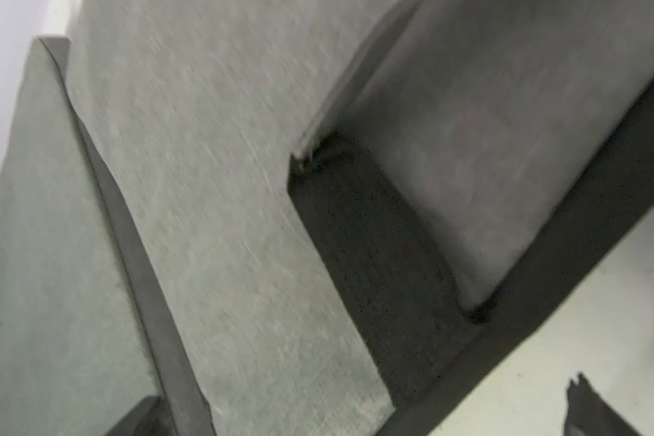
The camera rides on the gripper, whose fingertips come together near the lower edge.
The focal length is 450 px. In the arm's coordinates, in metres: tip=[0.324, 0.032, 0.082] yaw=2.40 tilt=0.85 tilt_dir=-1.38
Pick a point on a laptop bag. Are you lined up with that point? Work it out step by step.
Laptop bag: at (213, 46)
Where the gripper would land, going straight down: (425, 386)
Gap right in the image ≈ -0.098 m
Gap up in the image ≈ 0.093 m
Image right, in the arm's axes = (cos(yaw), sin(yaw)) = (cos(2.40), sin(2.40)) = (-0.737, 0.675)
Image up, in the arm's axes = (-sin(yaw), cos(yaw)) = (-0.675, -0.737)
Move = gap right × image right + gap up × image up = -0.098 × (-0.737, 0.675) + 0.093 × (-0.675, -0.737) = (0.009, -0.135) m
Target = tip + move = (0.324, 0.032) + (0.009, -0.135) = (0.333, -0.103) m
Length of the move = √(0.009² + (-0.135)²) = 0.135 m
Lined up (within 0.02 m)? 0.135 ≥ 0.02, so no
